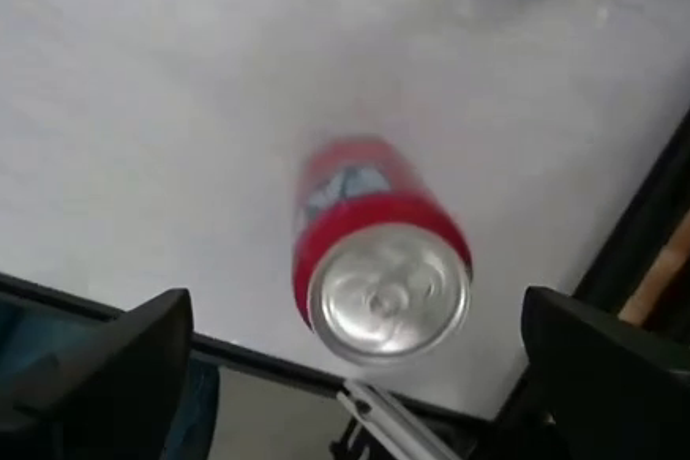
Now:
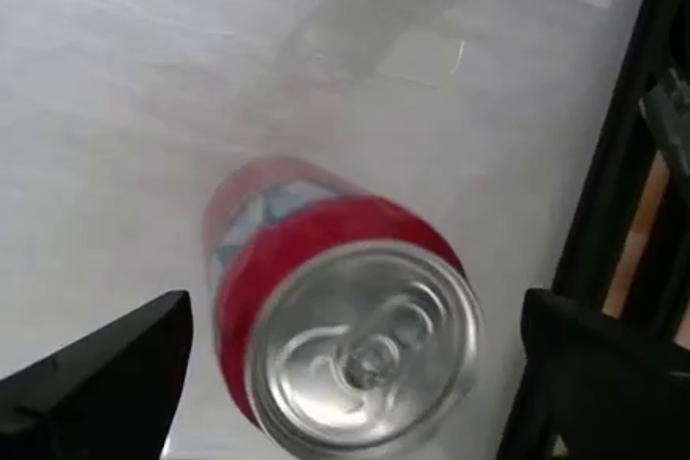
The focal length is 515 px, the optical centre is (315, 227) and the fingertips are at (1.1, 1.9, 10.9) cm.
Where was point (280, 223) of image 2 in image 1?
[348, 201]
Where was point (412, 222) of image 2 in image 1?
[440, 219]
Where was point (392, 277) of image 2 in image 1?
[415, 252]
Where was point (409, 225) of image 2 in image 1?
[437, 221]
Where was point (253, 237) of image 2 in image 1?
[329, 206]
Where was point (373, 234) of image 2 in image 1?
[409, 222]
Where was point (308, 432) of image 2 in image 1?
[341, 338]
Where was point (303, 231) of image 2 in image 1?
[362, 210]
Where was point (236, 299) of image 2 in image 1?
[309, 245]
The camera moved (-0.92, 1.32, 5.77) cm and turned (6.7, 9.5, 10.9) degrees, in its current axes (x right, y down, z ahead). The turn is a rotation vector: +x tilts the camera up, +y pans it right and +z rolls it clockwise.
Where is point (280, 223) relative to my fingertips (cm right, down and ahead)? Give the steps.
Match in image 1: (348, 201)
Lens distortion: small
Without the rotation = (348, 201) rotated by (-6.7, -9.5, -10.9) degrees = (263, 263)
Disparity in y = 263 − 223 = 40 px
Pixels from centre = 263 − 227 = 36 px
Depth = (focal length × move down − pixels from centre × move ahead) / disparity = (515 × 1.32 − 36 × 5.77) / 40 = (679.8 − 207.72) / 40 = 472.08 / 40 = 11.8 cm
Right of the camera = (x − centre x) × depth / focal length = (280 − 315) × 11.8 / 515 = -0.8 cm
Down from the camera = (y − centre y) × depth / focal length = (223 − 227) × 11.8 / 515 = -0.1 cm
Offset = (right, down, depth) − fingertips = (-0.8, -0.1, 11.8) − (1.1, 1.9, 10.9) = (-1.9, -2.0, 0.9) cm
Would closing now pinch that exact spot? no
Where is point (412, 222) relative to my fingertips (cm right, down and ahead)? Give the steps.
Match in image 1: (440, 219)
Lens distortion: small
Without the rotation = (440, 219) rotated by (-6.7, -9.5, -10.9) degrees = (355, 264)
Disparity in x = 355 − 412 = -57 px
Pixels from centre = 355 − 315 = 40 px
Depth = (focal length × move right − pixels from centre × move ahead) / disparity = (515 × (-0.92) − 40 × 5.77) / (-57) = (-473.8 − 230.8) / (-57) = -704.6 / (-57) = 12.4 cm
Right of the camera = (x − centre x) × depth / focal length = (412 − 315) × 12.4 / 515 = 2.3 cm
Down from the camera = (y − centre y) × depth / focal length = (222 − 227) × 12.4 / 515 = -0.1 cm
Offset = (right, down, depth) − fingertips = (2.3, -0.1, 12.4) − (1.1, 1.9, 10.9) = (1.2, -2.0, 1.5) cm
Would closing now pinch that exact spot? no
